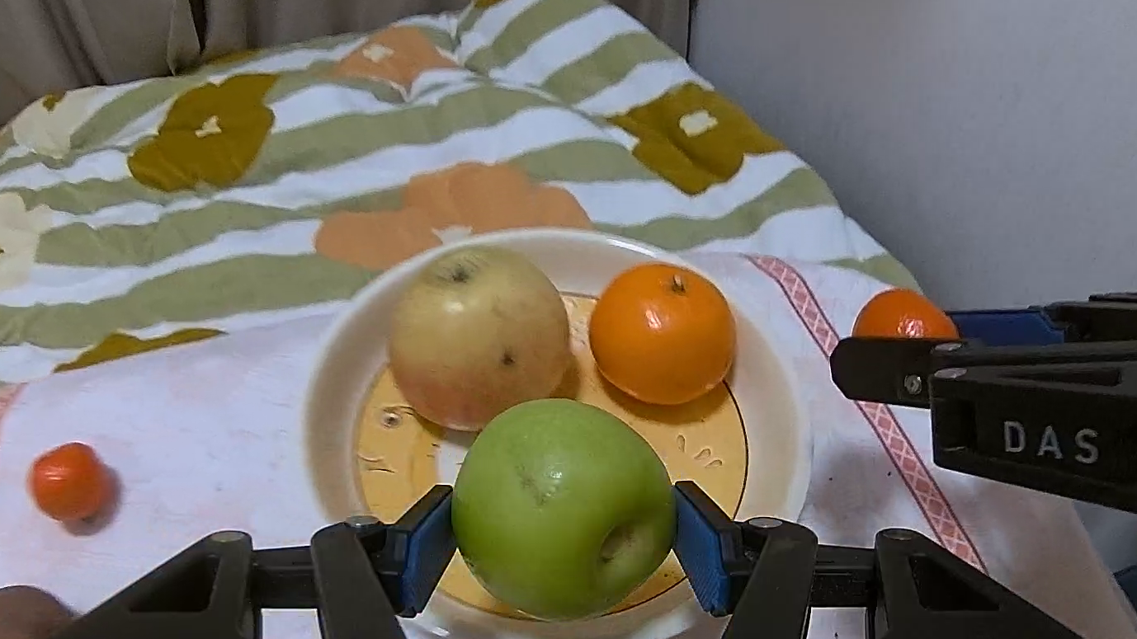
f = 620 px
Q1. For a two-finger grasp, how wide is the green apple located at (563,501)?
A1. 0.048 metres.

Q2. How far apart are the green apple located at (563,501) and the white cloth located at (196,427) in real space, point to point?
A2. 0.211 metres.

Q3. From this vantage point, how far off is the plate?
A3. 0.237 metres.

